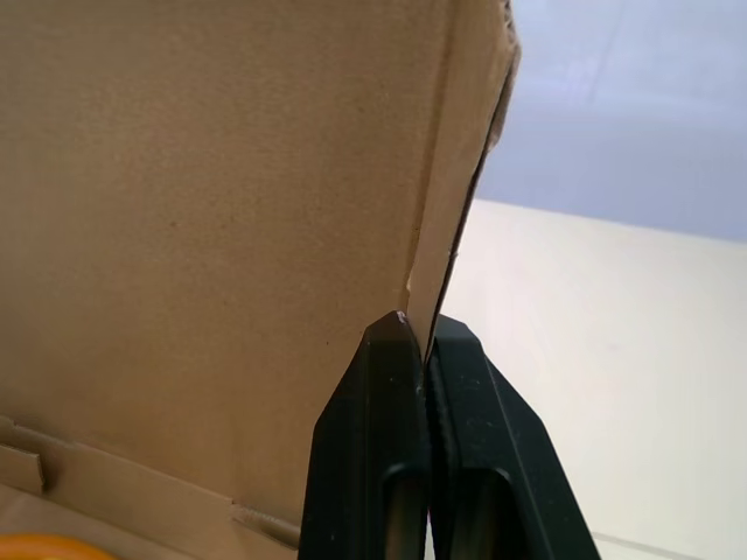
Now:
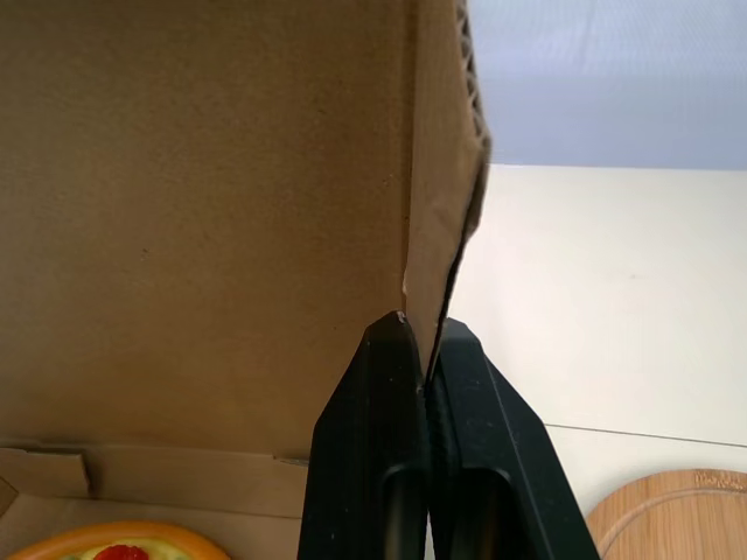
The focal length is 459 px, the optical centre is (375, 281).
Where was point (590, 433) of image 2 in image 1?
hidden
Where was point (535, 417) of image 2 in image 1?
on the gripper
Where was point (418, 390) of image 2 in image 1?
on the gripper
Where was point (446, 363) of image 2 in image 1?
on the gripper
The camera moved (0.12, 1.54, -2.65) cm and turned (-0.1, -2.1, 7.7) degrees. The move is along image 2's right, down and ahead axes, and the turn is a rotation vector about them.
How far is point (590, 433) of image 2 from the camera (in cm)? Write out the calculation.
Same point in image 1: hidden, so can't triangulate
Depth by eye ≈ 26.0 cm
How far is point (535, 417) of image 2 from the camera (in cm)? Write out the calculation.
Same point in image 1: it moves with the camera, so can't triangulate
Depth by eye ≈ 6.5 cm
